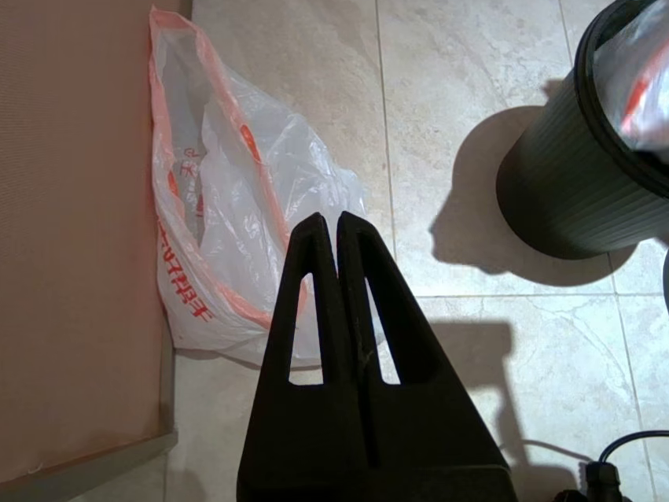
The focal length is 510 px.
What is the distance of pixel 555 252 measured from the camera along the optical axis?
74.9 cm

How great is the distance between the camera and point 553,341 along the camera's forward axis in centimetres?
72.8

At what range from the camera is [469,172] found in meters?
0.80

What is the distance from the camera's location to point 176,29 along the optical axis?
0.55 m

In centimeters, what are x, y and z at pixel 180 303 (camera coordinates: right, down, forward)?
(-16.0, 5.4, 51.6)

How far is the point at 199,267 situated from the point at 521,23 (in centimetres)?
73.9

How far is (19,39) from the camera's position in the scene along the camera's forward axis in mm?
259

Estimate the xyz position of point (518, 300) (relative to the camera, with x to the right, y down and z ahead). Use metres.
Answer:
(0.251, 0.068, 0.738)

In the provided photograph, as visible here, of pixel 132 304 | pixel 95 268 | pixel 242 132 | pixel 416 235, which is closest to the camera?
pixel 95 268

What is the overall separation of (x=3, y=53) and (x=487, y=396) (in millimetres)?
653

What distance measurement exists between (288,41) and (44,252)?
663 millimetres

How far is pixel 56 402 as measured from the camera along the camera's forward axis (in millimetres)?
304

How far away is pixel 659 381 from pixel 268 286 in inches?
21.64

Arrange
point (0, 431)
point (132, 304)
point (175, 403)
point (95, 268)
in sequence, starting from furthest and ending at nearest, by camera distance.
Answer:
1. point (175, 403)
2. point (132, 304)
3. point (95, 268)
4. point (0, 431)

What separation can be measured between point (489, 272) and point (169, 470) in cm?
50.4

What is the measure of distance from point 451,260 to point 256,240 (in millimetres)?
309

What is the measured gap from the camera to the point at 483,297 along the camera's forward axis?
2.407ft

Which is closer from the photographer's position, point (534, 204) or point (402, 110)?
point (534, 204)

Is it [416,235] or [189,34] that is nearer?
[189,34]

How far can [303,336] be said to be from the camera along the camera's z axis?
595 millimetres

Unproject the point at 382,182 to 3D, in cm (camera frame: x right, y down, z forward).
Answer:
(6.8, -10.3, 78.1)

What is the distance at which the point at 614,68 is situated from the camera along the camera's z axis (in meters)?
0.48

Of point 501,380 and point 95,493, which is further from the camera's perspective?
point 501,380
